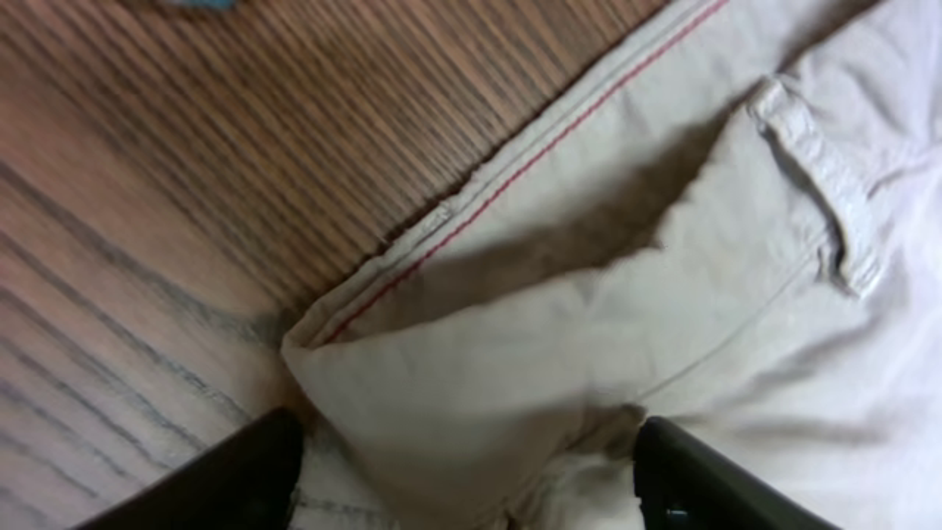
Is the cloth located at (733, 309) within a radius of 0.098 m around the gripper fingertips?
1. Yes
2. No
1
